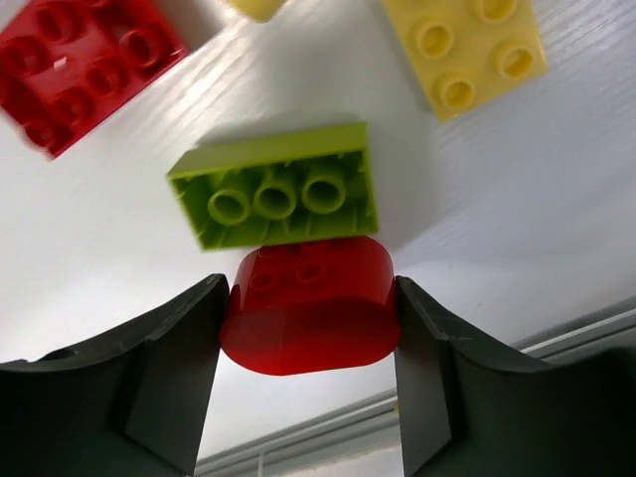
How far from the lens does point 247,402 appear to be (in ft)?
0.813

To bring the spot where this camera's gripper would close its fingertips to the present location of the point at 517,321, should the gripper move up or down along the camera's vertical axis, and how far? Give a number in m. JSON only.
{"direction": "down", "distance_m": 0.020}

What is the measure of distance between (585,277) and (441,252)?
61 millimetres

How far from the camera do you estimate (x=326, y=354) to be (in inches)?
5.12

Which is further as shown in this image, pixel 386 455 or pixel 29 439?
pixel 386 455

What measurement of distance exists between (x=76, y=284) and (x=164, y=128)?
0.107 meters

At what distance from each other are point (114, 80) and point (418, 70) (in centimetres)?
8.4

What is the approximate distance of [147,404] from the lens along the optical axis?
0.282 ft

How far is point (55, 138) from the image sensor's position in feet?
0.399

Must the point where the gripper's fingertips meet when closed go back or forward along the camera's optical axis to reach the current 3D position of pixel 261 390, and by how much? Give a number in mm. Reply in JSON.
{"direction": "forward", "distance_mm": 87}

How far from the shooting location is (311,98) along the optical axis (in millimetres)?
125

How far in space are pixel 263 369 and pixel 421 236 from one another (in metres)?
0.078

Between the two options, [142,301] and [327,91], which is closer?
[327,91]

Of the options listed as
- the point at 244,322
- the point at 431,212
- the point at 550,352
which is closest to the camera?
the point at 244,322

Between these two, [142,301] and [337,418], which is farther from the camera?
[337,418]

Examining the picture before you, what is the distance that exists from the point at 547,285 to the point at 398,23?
123 mm

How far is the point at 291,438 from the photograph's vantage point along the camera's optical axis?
10.68 inches

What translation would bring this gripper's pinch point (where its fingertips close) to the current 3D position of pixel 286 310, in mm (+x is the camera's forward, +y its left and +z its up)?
(-27, 4, -5)

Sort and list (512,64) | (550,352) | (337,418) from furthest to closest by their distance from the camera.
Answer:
(337,418), (550,352), (512,64)

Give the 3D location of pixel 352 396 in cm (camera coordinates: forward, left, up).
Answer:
(23.1, -2.0, -9.1)

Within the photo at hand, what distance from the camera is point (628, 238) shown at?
146mm

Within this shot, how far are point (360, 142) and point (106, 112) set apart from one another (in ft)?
0.247

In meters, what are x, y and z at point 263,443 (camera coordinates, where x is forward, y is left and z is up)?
(0.282, 0.039, -0.147)

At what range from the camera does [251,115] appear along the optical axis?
0.131m

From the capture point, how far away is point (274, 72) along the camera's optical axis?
0.121m

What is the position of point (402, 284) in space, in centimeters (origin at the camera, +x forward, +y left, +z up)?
(13.0, -2.8, -1.4)

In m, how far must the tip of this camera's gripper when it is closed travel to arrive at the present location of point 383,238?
0.037
